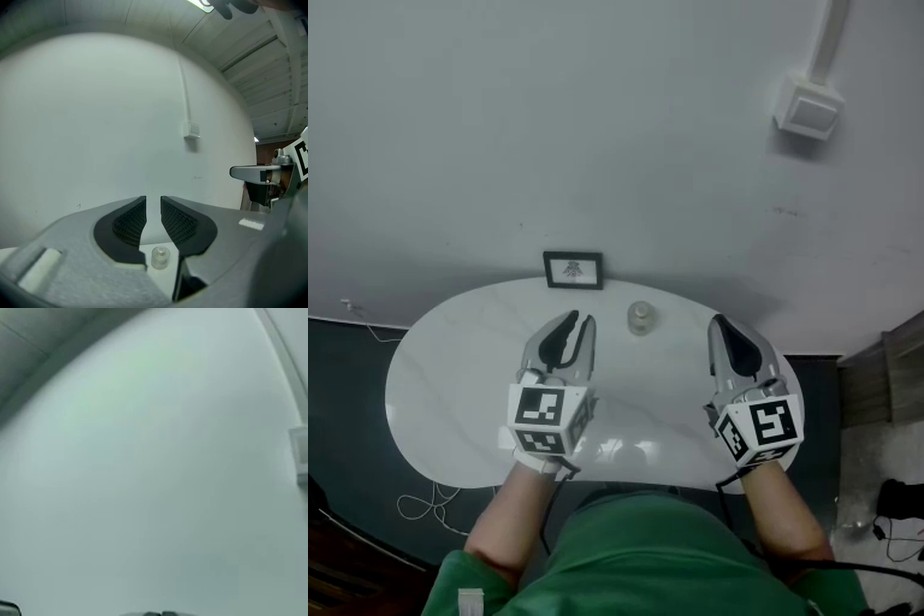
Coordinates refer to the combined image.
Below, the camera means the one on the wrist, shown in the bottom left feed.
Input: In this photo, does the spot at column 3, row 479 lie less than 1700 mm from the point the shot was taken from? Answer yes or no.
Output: Yes
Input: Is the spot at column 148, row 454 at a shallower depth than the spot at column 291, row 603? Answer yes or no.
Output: No
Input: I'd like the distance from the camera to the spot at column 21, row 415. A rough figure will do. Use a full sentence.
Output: By my estimate, the spot at column 21, row 415 is 1337 mm from the camera.
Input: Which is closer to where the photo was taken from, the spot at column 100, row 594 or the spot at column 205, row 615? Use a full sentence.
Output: Between the spot at column 100, row 594 and the spot at column 205, row 615, the one that comes first in depth is the spot at column 205, row 615.
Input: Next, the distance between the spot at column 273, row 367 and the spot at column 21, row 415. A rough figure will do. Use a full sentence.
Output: The direct distance between the spot at column 273, row 367 and the spot at column 21, row 415 works out to 1454 mm.
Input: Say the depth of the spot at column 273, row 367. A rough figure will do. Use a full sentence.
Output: The distance between the lens and the spot at column 273, row 367 is 438 mm.
